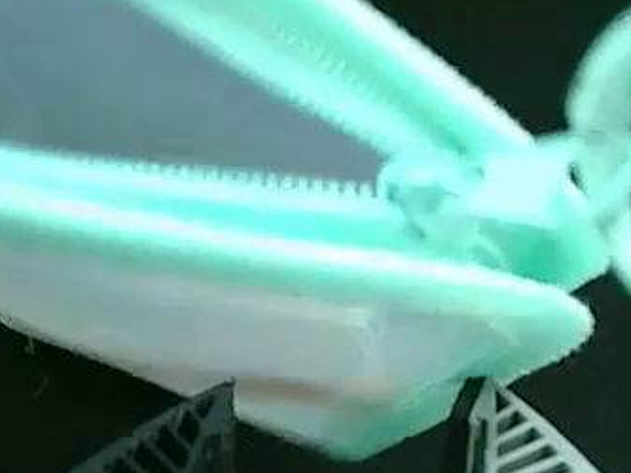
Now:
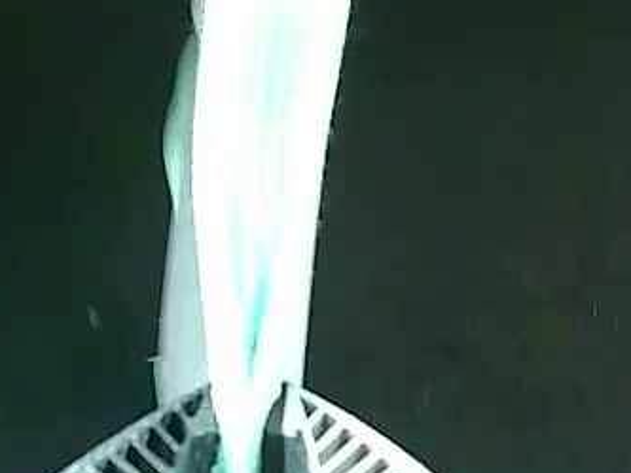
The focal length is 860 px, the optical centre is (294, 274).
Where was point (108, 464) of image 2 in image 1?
on the gripper
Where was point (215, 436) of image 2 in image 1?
moved
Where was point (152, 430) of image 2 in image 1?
on the gripper
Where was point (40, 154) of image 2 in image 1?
out of view
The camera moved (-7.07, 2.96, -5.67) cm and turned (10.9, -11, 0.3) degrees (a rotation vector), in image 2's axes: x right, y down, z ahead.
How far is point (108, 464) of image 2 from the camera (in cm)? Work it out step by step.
Match in image 1: it moves with the camera, so can't triangulate
Estimated depth ~ 11.4 cm
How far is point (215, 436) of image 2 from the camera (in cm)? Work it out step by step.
Match in image 1: it moved, so can't triangulate
Estimated depth ~ 13.2 cm
